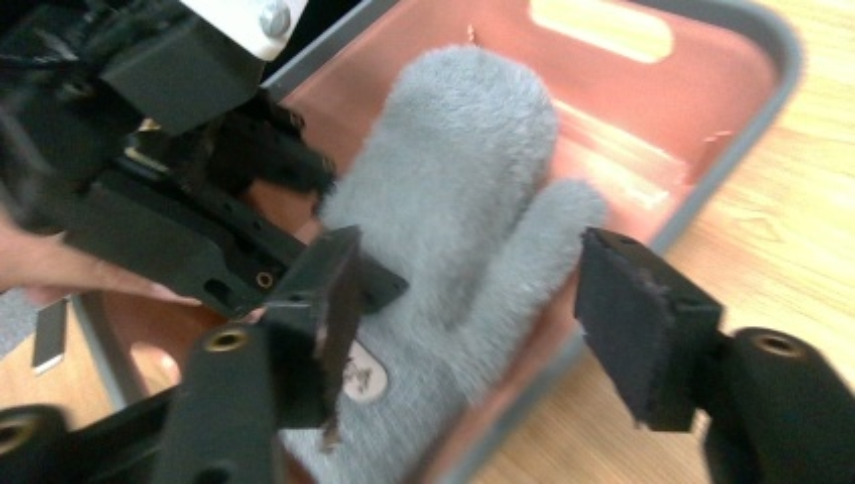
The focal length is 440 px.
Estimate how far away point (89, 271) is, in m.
0.130
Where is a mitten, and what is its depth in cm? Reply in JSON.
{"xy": [454, 172], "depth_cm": 18.3}
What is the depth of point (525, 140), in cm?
19.4
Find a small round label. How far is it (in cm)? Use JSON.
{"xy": [361, 374], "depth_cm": 16.1}
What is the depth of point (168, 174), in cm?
12.3
